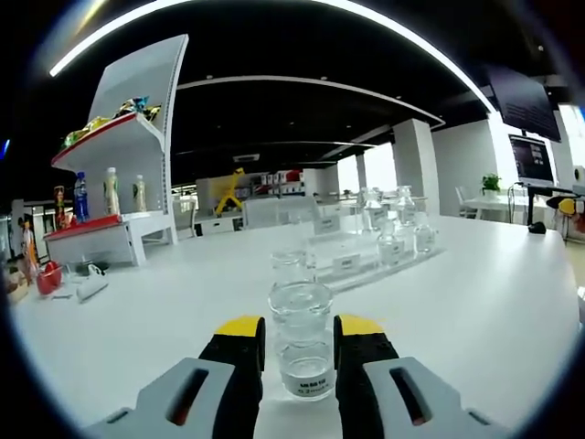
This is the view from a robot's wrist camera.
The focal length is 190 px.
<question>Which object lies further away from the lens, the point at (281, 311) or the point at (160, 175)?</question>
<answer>point at (160, 175)</answer>
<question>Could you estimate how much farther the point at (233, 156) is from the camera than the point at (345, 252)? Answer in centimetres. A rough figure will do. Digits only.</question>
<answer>509</answer>
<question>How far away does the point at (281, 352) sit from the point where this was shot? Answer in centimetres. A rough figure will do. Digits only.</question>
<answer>10</answer>
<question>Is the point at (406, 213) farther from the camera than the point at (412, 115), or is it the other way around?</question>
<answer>point at (412, 115)</answer>
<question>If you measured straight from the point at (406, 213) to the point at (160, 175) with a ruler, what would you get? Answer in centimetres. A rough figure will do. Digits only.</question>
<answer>97</answer>
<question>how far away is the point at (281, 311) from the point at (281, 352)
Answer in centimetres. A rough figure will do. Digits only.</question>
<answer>3</answer>
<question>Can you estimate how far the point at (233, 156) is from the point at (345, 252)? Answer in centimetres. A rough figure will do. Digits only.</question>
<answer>586</answer>
